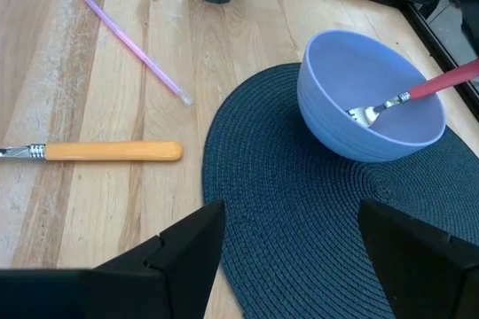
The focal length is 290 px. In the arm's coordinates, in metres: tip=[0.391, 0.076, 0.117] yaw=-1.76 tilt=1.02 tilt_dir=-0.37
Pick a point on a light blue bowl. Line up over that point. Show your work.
Light blue bowl: at (355, 72)
Where the gripper would land: (231, 283)
Gap right in the image ≈ 0.118 m
Gap up in the image ≈ 0.221 m
Image right, in the arm's axes = (cos(yaw), sin(yaw)) = (cos(-1.76), sin(-1.76)) = (-0.188, -0.982)
Image up, in the arm's axes = (-sin(yaw), cos(yaw)) = (0.982, -0.188)
Move = gap right * image right + gap up * image up = 0.118 * (-0.188, -0.982) + 0.221 * (0.982, -0.188) = (0.195, -0.157) m
New position = tip + move = (0.391, 0.076) + (0.195, -0.157) = (0.586, -0.081) m
Distance to move = sqrt(0.195^2 + (-0.157)^2) = 0.250 m
Already lined up (within 0.02 m)? 0.250 >= 0.02, so no
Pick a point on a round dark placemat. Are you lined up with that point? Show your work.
Round dark placemat: at (292, 189)
Where the gripper would land: (231, 283)
Gap right in the image ≈ 0.051 m
Gap up in the image ≈ 0.086 m
Image right, in the arm's axes = (cos(yaw), sin(yaw)) = (cos(-1.76), sin(-1.76)) = (-0.188, -0.982)
Image up, in the arm's axes = (-sin(yaw), cos(yaw)) = (0.982, -0.188)
Move = gap right * image right + gap up * image up = 0.051 * (-0.188, -0.982) + 0.086 * (0.982, -0.188) = (0.075, -0.066) m
New position = tip + move = (0.391, 0.076) + (0.075, -0.066) = (0.466, 0.010) m
Distance to move = sqrt(0.075^2 + (-0.066)^2) = 0.100 m
Lined up (within 0.02 m)? 0.100 >= 0.02, so no
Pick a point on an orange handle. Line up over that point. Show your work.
Orange handle: at (153, 150)
Where the gripper would land: (231, 283)
Gap right in the image ≈ -0.072 m
Gap up in the image ≈ 0.094 m
Image right, in the arm's axes = (cos(yaw), sin(yaw)) = (cos(-1.76), sin(-1.76)) = (-0.188, -0.982)
Image up, in the arm's axes = (-sin(yaw), cos(yaw)) = (0.982, -0.188)
Move = gap right * image right + gap up * image up = -0.072 * (-0.188, -0.982) + 0.094 * (0.982, -0.188) = (0.106, 0.053) m
New position = tip + move = (0.391, 0.076) + (0.106, 0.053) = (0.497, 0.129) m
Distance to move = sqrt(0.106^2 + 0.053^2) = 0.119 m
Already lined up (within 0.02 m)? 0.119 >= 0.02, so no
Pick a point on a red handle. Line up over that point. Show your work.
Red handle: at (477, 67)
Where the gripper would land: (231, 283)
Gap right in the image ≈ 0.197 m
Gap up in the image ≈ 0.175 m
Image right, in the arm's axes = (cos(yaw), sin(yaw)) = (cos(-1.76), sin(-1.76)) = (-0.188, -0.982)
Image up, in the arm's axes = (-sin(yaw), cos(yaw)) = (0.982, -0.188)
Move = gap right * image right + gap up * image up = 0.197 * (-0.188, -0.982) + 0.175 * (0.982, -0.188) = (0.135, -0.226) m
New position = tip + move = (0.391, 0.076) + (0.135, -0.226) = (0.526, -0.150) m
Distance to move = sqrt(0.135^2 + (-0.226)^2) = 0.263 m
Already lined up (within 0.02 m)? 0.263 >= 0.02, so no
